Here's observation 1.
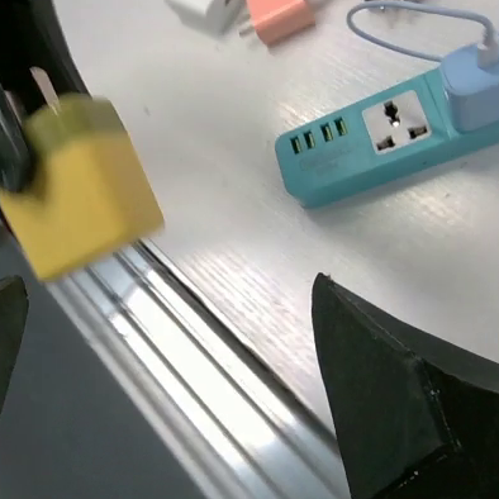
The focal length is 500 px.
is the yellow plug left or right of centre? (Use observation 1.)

Left.

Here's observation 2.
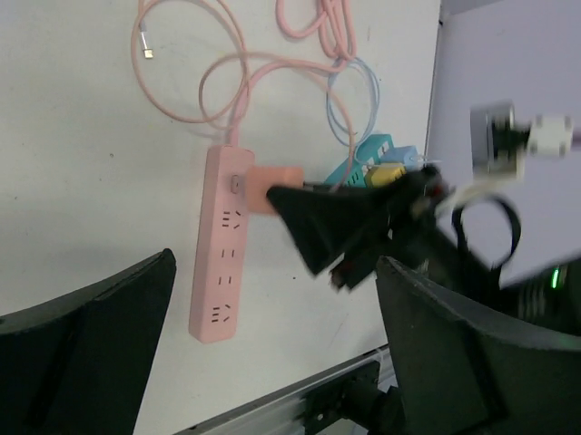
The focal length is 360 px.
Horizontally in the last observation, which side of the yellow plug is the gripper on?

Left.

